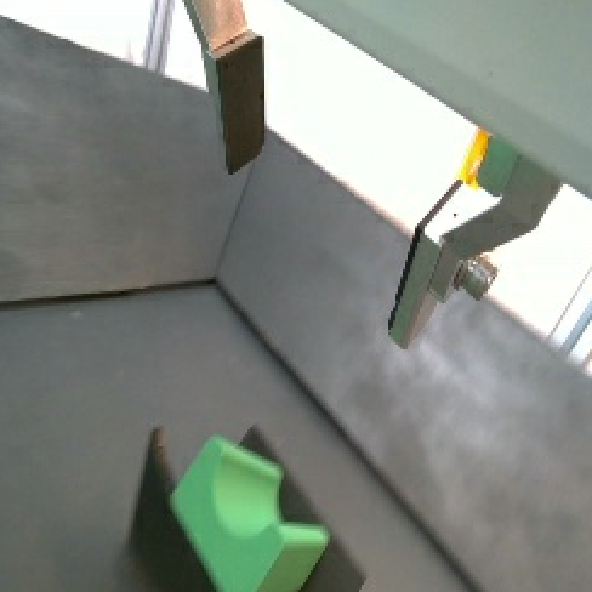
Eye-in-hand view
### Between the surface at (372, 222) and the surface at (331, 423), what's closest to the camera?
surface at (331, 423)

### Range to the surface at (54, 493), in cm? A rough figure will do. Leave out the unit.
25

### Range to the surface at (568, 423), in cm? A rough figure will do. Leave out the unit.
37

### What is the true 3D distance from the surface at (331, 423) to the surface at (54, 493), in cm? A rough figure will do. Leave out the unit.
26

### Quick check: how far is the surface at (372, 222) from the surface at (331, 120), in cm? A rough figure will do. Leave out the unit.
20

